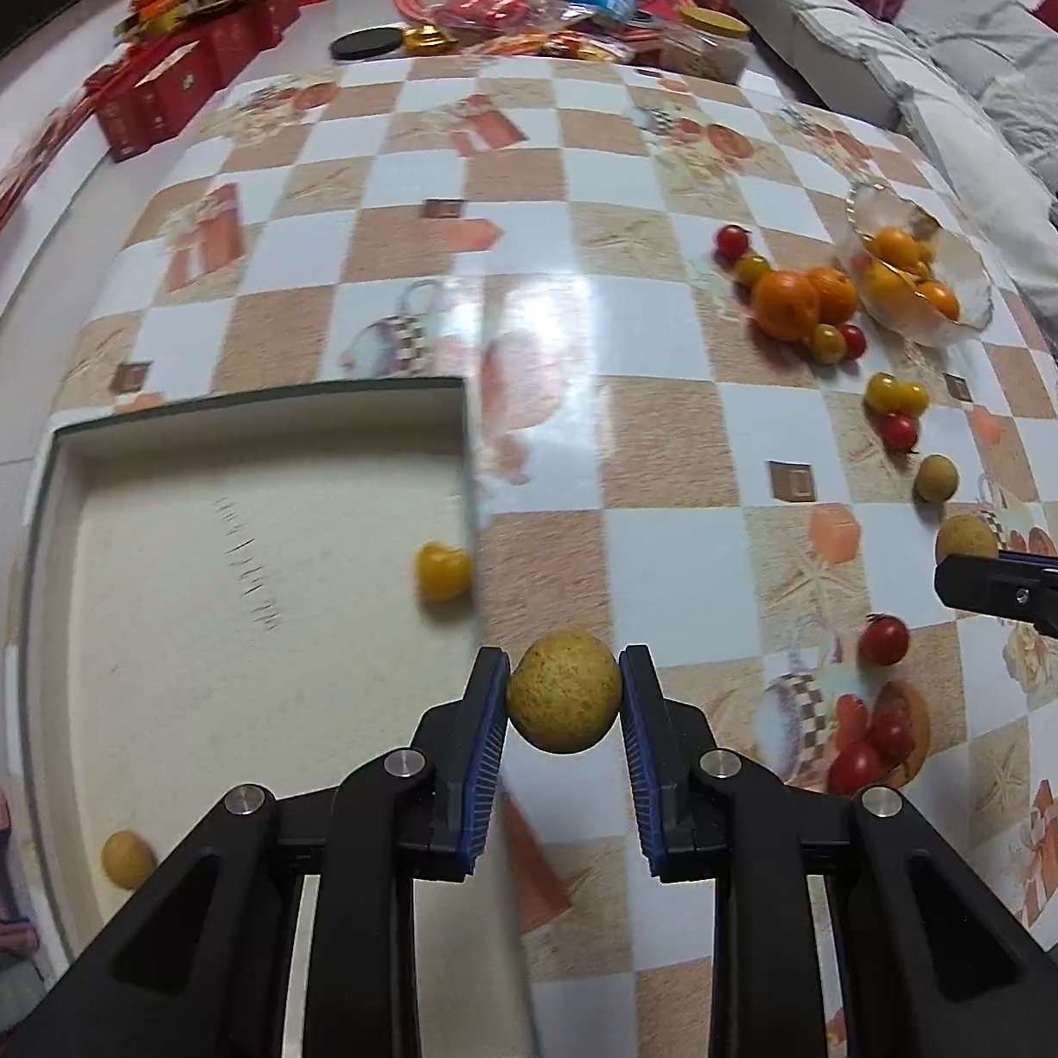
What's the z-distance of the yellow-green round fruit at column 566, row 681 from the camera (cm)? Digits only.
10.5

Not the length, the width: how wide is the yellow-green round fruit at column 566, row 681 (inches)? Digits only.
0.9

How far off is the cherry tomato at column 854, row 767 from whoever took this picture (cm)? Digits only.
18.1

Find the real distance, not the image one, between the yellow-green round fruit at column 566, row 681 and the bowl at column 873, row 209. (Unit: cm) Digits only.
37.2

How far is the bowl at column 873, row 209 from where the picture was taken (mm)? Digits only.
277

